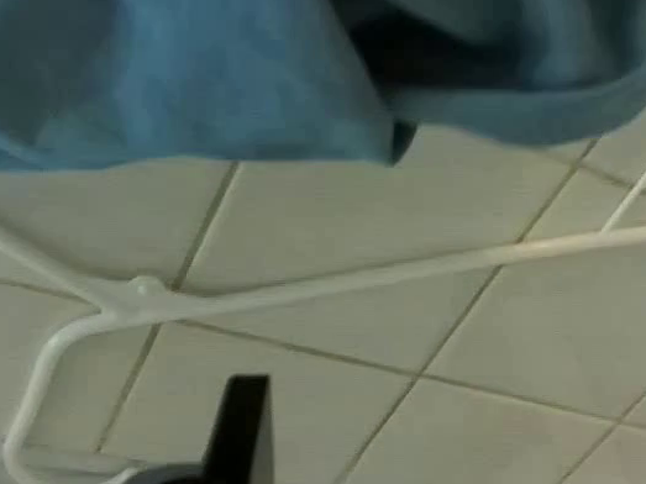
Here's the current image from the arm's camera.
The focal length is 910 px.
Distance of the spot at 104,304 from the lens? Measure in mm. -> Depth: 324 mm.
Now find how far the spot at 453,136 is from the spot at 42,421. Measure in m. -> Approximately 0.197 m.
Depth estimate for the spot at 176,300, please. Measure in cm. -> It's 32.9 cm away.
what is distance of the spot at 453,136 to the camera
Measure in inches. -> 11.9 in, roughly.
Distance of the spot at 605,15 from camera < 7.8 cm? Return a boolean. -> False
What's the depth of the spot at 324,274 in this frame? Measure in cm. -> I'd estimate 33.4 cm.
